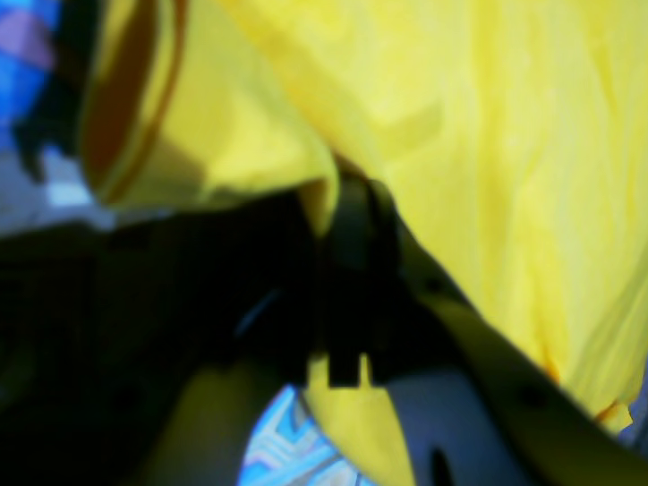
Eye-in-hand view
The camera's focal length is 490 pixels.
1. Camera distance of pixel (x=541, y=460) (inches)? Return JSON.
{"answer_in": 2.1}
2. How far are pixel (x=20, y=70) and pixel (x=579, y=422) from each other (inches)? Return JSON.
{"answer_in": 3.6}
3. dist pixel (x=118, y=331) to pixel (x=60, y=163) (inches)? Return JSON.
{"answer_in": 1.3}
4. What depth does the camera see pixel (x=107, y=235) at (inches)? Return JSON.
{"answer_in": 3.4}
